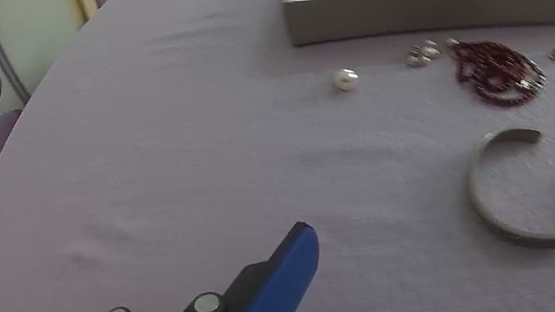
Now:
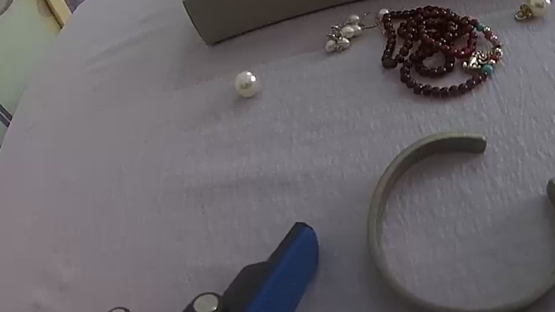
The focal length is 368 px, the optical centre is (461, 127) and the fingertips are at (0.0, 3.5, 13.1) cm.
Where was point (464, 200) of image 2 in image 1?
[527, 172]
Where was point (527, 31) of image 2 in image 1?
out of view
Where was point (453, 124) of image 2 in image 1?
[516, 123]
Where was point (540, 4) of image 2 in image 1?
out of view
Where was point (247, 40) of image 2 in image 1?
[331, 47]
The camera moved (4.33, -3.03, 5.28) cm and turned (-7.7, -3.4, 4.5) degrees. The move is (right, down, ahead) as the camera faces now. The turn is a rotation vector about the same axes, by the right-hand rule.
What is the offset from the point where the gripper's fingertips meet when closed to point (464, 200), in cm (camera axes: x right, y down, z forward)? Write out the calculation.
In image 1: (527, 172)
Lens distortion: small
With the camera's turn undone = (527, 172) rotated by (7.7, 3.4, -4.5) degrees = (551, 116)
Parallax in x = 551 − 464 = 87 px
Pixels from centre = 551 − 461 = 90 px
Depth = (focal length × move right − pixels from centre × move ahead) ÷ parallax = (368 × 4.33 − 90 × 5.28) ÷ 87 = (1593.44 − 475.2) ÷ 87 = 1118.24 ÷ 87 = 12.9 cm
Right of the camera = (x − centre x) × depth ÷ focal length = (464 − 461) × 12.9 ÷ 368 = 0.1 cm
Down from the camera = (y − centre y) × depth ÷ focal length = (200 − 127) × 12.9 ÷ 368 = 2.6 cm
From the fingertips = (right, down, depth) − fingertips = (0.1, 2.6, 12.9) − (0.0, 3.5, 13.1) = (0.1, -0.9, -0.2) cm
Between the fingers? yes
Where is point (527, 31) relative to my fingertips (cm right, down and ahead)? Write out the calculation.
In image 1: out of view, so can't triangulate
Depth by eye ≈ 17.7 cm
Right of the camera ≈ 3.3 cm
Down from the camera ≈ -4.8 cm
From the fingertips = (right, down, depth) − fingertips = (3.3, -4.8, 17.7) − (0.0, 3.5, 13.1) = (3.3, -8.3, 4.6) cm
Between the fingers? no
